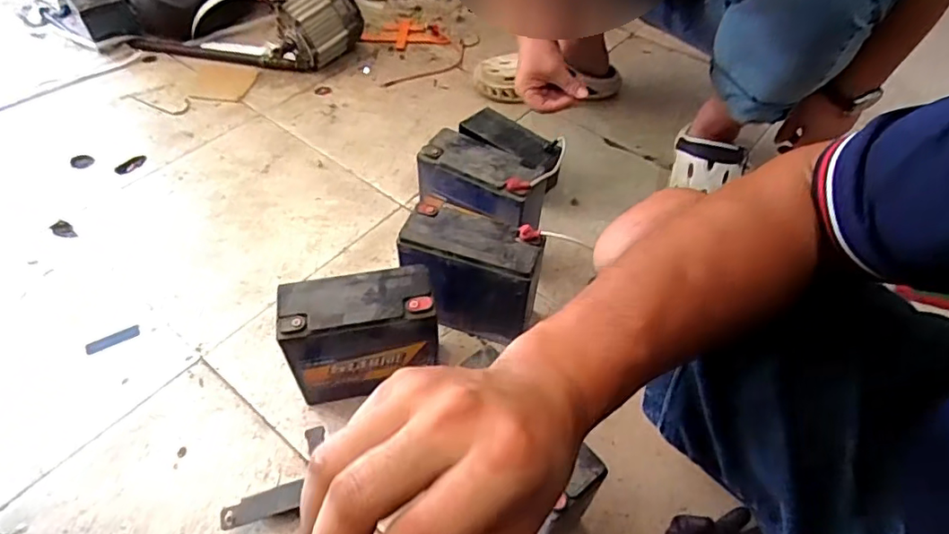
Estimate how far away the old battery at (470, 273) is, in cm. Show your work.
Endpoints: (397, 248), (536, 295)
True size: about 20.2 cm
Apparent size = sqrt((536 - 397)^2 + (295 - 248)^2) = 147 px
Focal length: about 570 px
Distance from the camera = focal length * true size / apparent size = 570 * 20.2 / 147 = 78.3 cm
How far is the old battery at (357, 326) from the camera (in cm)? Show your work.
Endpoints: (279, 346), (437, 316)
True size: about 20.5 cm
Apparent size = sqrt((437 - 279)^2 + (346 - 316)^2) = 161 px
Distance from the camera = focal length * true size / apparent size = 570 * 20.5 / 161 = 72.6 cm
